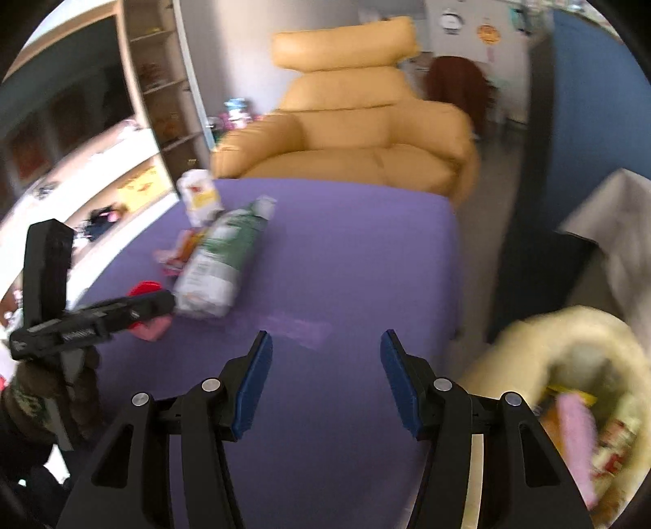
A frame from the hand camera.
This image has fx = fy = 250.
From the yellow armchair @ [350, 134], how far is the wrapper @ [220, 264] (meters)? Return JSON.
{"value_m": 0.805}
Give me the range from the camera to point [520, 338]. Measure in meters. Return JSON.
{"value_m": 0.150}
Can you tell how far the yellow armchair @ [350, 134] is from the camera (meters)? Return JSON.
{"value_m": 0.828}
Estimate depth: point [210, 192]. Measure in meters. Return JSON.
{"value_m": 0.399}
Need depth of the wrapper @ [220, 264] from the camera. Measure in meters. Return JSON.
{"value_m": 0.232}
